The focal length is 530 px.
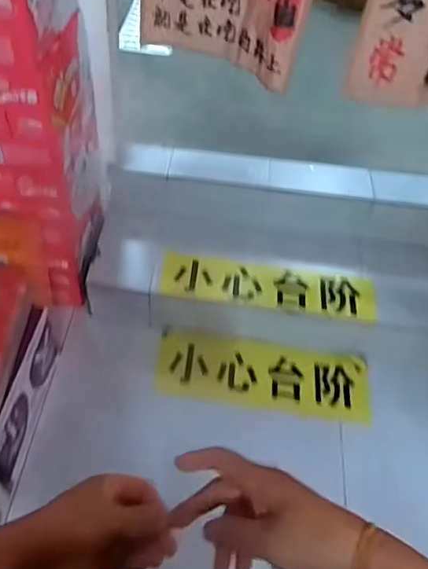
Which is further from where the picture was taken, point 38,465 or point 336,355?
point 336,355

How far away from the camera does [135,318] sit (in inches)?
68.19

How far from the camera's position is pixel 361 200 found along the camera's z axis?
1705 millimetres

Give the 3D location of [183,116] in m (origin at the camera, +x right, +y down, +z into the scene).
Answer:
(-0.120, -0.664, 2.010)

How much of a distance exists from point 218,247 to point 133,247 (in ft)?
0.929

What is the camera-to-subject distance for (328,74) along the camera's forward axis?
199.9 centimetres

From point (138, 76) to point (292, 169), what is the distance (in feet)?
3.018

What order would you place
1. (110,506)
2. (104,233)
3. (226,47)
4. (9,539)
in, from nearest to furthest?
(9,539) < (110,506) < (226,47) < (104,233)

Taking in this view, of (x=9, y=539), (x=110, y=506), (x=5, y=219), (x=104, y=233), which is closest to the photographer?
(x=9, y=539)

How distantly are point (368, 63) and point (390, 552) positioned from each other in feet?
4.294

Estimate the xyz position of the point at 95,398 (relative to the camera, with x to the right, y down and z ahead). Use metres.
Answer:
(-0.363, 0.333, 1.655)

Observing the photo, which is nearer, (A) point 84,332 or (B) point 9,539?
(B) point 9,539

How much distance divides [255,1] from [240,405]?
3.820ft

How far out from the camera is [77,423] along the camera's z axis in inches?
63.92

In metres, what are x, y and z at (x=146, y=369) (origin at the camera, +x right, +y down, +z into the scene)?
(-0.214, 0.255, 1.701)

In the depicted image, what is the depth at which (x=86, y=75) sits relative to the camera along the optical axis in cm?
132.2

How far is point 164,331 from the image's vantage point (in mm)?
1727

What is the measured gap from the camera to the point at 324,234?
176.9 centimetres

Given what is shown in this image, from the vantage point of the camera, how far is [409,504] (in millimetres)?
1649

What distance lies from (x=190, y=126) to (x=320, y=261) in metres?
0.738

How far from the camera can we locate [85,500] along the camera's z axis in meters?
0.483

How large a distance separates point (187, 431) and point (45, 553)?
4.032 ft
